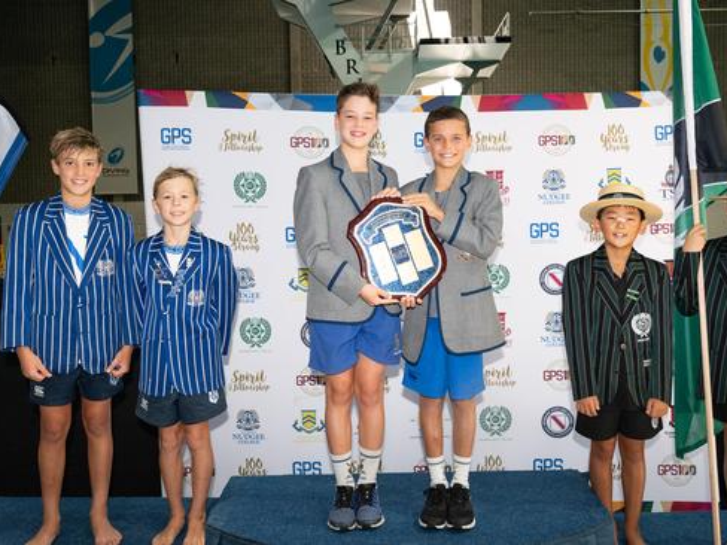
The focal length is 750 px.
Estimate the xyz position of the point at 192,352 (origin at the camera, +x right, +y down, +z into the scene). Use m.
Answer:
(-0.59, 0.28, 2.64)

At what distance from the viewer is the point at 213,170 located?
357 centimetres

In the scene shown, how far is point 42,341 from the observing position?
2.64 metres

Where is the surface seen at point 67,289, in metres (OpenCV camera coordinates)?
(-1.02, 0.06, 2.65)

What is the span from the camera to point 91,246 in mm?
2669

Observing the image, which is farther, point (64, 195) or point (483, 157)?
point (483, 157)

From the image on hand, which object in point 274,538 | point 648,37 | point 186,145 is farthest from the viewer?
point 648,37

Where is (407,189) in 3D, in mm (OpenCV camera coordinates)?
(156, -293, 2640)

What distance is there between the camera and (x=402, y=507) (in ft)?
8.90

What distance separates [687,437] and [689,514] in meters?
0.88

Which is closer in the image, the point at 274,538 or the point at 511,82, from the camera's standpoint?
the point at 274,538

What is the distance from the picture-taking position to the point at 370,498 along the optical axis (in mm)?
2517

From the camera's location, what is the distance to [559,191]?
140 inches

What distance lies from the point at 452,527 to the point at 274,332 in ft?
4.90

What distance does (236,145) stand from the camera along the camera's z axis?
140 inches

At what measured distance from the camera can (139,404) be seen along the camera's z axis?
2723 mm

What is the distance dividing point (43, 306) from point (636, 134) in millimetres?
2682

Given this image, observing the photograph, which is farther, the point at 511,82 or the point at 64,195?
the point at 511,82

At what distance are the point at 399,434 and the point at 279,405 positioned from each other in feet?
1.98

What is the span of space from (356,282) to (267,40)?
47.0ft

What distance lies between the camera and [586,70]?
15.5 m

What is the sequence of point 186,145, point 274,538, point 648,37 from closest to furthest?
point 274,538 < point 186,145 < point 648,37

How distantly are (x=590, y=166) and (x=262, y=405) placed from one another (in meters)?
1.96
